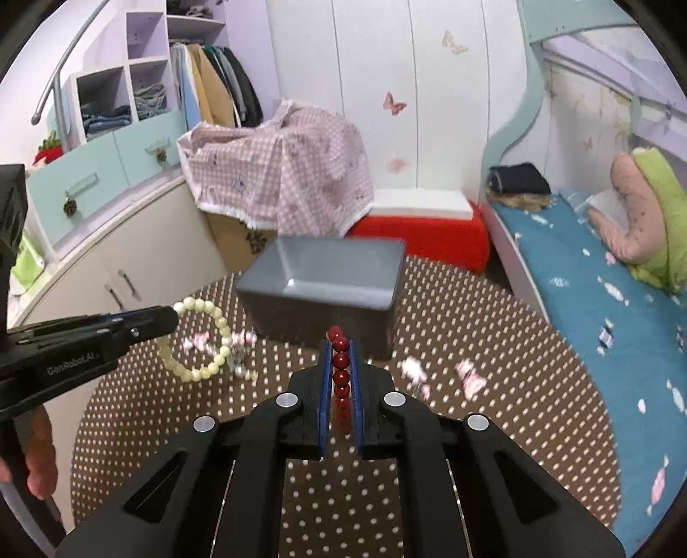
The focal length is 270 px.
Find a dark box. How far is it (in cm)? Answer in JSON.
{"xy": [304, 287], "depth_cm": 32.5}
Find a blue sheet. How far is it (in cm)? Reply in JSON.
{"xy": [554, 253], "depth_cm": 77.0}
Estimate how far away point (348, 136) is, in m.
1.120
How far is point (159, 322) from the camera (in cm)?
14.1
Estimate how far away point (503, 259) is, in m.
1.001
